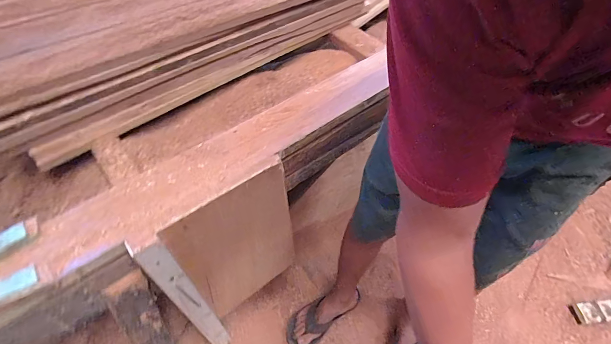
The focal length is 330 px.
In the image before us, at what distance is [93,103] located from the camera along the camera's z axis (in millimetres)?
680

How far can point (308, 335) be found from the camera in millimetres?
1021

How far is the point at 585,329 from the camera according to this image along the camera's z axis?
42.68 inches

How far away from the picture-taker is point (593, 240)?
1316 mm

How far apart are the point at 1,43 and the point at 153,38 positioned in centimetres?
30.5

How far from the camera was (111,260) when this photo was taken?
0.53 m

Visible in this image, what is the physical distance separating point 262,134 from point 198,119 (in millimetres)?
241

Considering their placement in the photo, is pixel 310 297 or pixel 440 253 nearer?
pixel 440 253

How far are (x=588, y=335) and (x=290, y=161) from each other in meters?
1.18

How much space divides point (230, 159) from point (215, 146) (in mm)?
48

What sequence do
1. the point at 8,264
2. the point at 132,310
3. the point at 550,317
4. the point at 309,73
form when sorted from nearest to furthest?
the point at 8,264
the point at 132,310
the point at 309,73
the point at 550,317

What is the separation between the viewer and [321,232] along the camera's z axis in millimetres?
1250

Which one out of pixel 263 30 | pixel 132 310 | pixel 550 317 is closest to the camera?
pixel 132 310

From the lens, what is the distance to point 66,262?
497mm

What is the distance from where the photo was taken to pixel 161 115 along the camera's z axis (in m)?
0.79

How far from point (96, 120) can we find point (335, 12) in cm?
67.1

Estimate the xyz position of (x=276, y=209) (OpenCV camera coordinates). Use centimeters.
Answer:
(-6.8, 8.8, 75.8)

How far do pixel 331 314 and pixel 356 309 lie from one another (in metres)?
0.10

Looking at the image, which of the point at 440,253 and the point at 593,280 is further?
the point at 593,280

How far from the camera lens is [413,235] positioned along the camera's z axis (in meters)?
0.32

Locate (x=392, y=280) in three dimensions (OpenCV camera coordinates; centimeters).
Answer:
(31.2, 39.1, 117.9)

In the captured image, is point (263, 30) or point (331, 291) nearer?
point (263, 30)

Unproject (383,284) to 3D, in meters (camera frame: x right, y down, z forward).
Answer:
(0.279, 0.403, 1.173)
